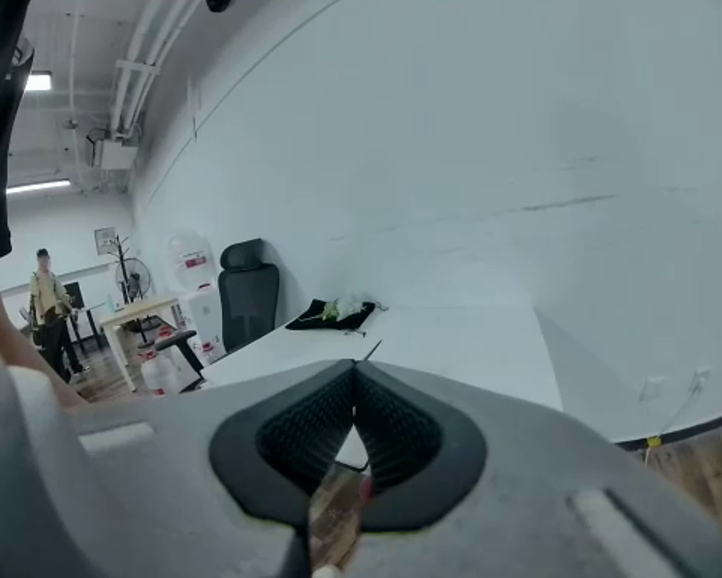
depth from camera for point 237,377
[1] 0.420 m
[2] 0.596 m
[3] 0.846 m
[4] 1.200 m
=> 2
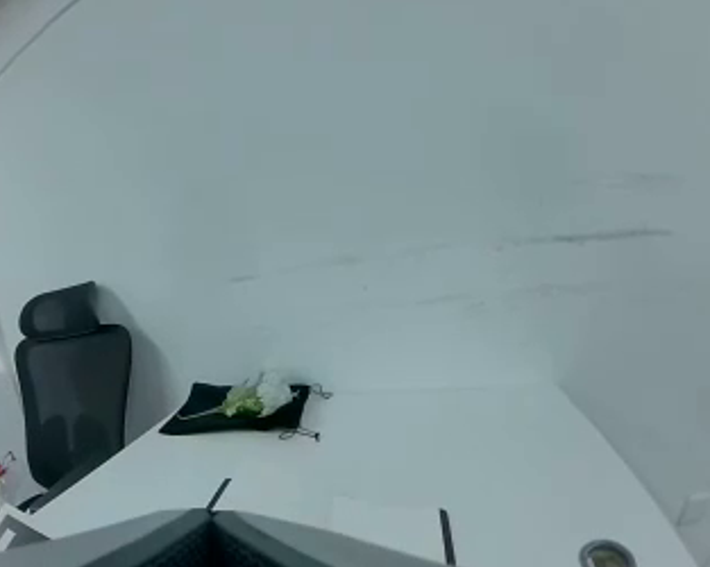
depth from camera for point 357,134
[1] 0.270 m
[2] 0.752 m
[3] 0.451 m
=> 2
